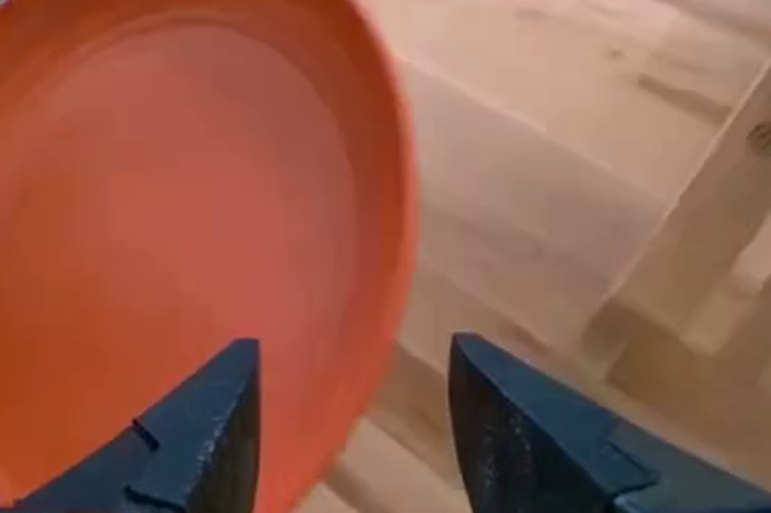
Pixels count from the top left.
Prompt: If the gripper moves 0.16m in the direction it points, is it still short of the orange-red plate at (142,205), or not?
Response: no

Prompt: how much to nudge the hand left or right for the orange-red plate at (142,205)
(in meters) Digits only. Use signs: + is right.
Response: -0.056

